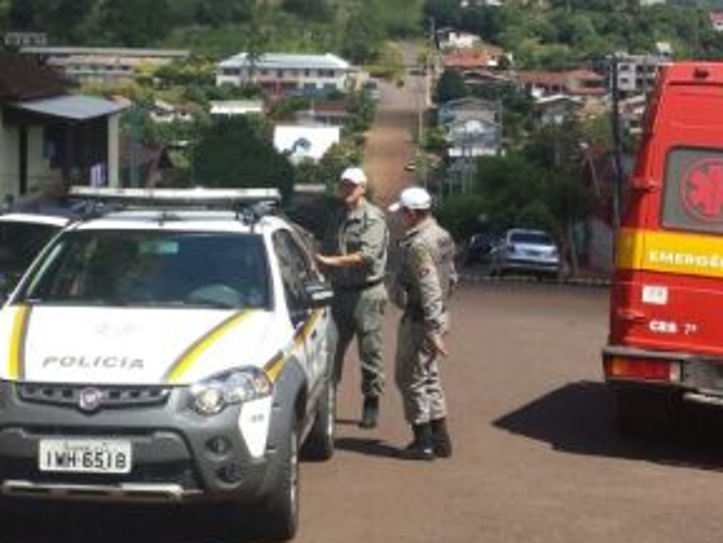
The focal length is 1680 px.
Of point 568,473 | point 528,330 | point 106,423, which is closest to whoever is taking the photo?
point 106,423

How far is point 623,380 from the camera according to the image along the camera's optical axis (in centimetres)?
1189

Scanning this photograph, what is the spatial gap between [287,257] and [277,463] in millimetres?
2049

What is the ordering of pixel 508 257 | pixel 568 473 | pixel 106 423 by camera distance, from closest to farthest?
pixel 106 423, pixel 568 473, pixel 508 257

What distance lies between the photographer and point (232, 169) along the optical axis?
57806 millimetres

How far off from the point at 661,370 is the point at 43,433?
17.5 ft

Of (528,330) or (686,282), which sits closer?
(686,282)

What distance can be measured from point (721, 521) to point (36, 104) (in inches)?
1520

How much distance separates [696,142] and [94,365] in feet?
18.0

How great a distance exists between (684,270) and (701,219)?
378 millimetres

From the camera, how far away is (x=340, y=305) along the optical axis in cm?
1226

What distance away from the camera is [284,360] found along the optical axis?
27.9 feet

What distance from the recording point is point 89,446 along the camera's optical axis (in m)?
7.77

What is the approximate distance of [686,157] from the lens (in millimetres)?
11872

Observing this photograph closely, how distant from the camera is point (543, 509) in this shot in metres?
9.70

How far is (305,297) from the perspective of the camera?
9.41 metres

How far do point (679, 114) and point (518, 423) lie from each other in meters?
3.04

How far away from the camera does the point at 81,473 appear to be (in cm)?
777

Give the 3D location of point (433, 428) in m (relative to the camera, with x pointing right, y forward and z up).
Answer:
(0.48, 11.36, -1.05)

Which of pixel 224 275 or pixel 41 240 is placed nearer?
pixel 224 275

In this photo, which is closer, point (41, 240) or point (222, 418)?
point (222, 418)

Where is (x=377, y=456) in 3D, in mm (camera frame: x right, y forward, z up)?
(106, 11410, -1243)

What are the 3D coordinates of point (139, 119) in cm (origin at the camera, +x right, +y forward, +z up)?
(-927, 6939, 633)
